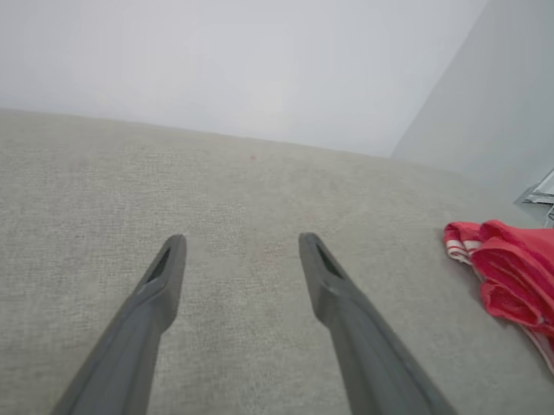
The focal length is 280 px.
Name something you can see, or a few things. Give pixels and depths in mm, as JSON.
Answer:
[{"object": "garment", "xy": [534, 282], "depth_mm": 246}, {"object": "pale wall", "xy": [164, 52], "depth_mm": 441}]

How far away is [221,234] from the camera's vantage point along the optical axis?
0.223 m

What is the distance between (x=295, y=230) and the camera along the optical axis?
0.255m

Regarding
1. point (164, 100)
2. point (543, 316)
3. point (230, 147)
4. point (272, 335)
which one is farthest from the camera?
point (164, 100)

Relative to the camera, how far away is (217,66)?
1.601ft

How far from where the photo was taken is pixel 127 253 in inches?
7.15

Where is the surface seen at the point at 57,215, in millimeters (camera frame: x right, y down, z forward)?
(-156, 6, 186)

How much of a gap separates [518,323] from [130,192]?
344 mm

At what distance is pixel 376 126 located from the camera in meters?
0.732

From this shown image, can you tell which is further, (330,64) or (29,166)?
(330,64)

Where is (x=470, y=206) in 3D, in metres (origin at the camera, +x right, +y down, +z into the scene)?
(0.285, -0.003, 0.449)

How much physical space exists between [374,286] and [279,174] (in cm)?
15.2

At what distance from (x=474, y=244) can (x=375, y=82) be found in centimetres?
46.7

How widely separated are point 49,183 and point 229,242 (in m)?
0.153

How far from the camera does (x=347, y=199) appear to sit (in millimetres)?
327

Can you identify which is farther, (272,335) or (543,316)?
(543,316)

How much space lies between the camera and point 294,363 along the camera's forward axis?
16.9 cm

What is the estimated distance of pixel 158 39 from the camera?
425mm
